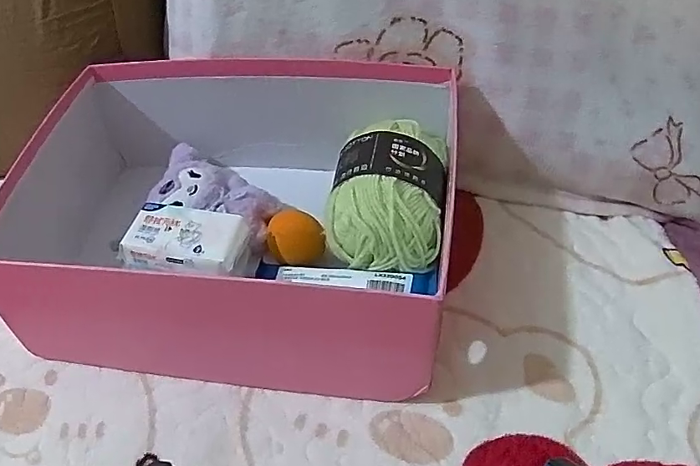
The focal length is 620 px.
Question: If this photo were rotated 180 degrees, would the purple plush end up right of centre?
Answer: yes

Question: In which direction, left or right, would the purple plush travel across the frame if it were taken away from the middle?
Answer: left

